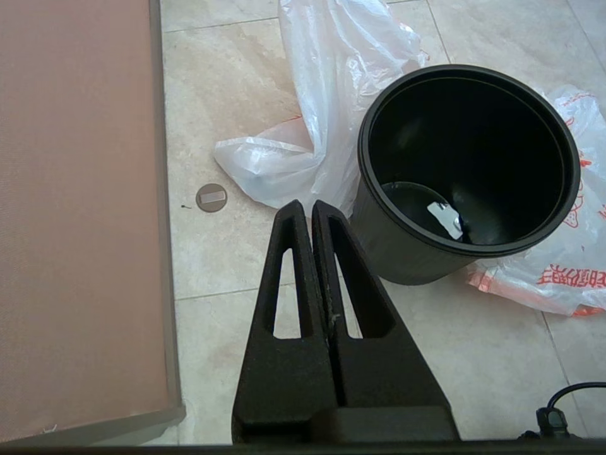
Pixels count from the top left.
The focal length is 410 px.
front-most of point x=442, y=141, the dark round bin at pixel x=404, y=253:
the dark round bin at pixel x=404, y=253
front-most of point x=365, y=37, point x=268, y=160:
point x=365, y=37
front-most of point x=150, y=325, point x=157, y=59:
point x=150, y=325
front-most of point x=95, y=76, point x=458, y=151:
point x=95, y=76
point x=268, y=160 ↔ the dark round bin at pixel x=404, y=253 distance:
0.311m
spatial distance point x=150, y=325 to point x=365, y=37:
0.468m
